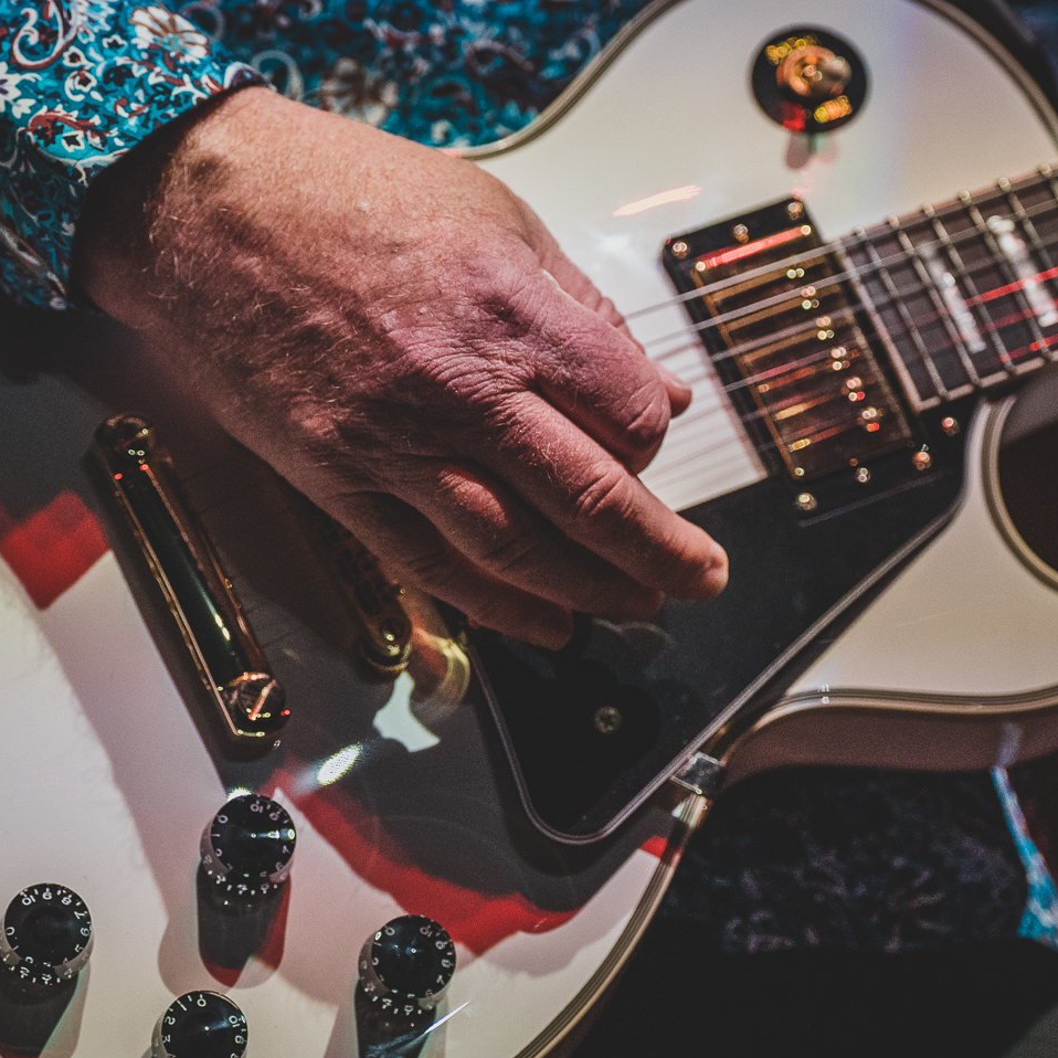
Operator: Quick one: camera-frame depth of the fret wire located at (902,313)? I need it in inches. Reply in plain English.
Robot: In camera coordinates, the fret wire located at (902,313) has a depth of 15.9 inches.
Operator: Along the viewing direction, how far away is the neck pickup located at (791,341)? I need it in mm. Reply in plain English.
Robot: Along the camera's viewing axis, the neck pickup located at (791,341) is 399 millimeters out.
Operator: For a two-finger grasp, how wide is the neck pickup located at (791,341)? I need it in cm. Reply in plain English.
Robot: The width of the neck pickup located at (791,341) is 4.7 centimeters.
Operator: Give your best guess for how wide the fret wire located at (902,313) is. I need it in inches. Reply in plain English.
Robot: Edge to edge, the fret wire located at (902,313) spans 0.1 inches.
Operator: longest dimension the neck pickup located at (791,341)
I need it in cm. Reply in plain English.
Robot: The overall length of the neck pickup located at (791,341) works out to 8.9 centimeters.
